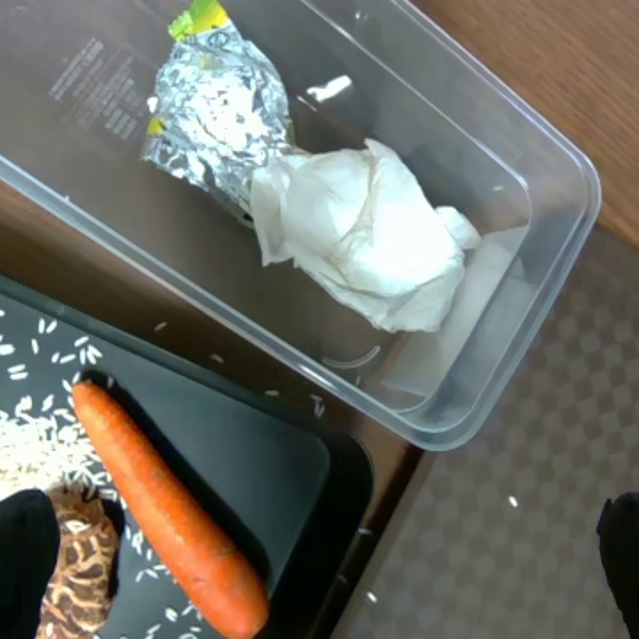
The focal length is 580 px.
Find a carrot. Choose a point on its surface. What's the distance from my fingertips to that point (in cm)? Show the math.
Where the fingertips would meet: at (328, 523), depth ≈ 9.5 cm
Carrot: at (213, 574), depth ≈ 25.2 cm
Ahead = object depth - fingertip depth = 25.2 - 9.5 = 15.7 cm
Right of the fingertips ≈ -5.2 cm
Down from the fingertips ≈ 7.8 cm
Straight-line distance = √(ahead² + right² + down²) = √(15.7² + (-5.2)² + 7.8²) = 18.3 cm
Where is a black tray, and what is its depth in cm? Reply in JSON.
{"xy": [261, 455], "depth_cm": 28.5}
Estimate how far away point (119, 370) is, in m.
0.27
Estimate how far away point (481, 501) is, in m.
0.32
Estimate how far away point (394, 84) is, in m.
0.25
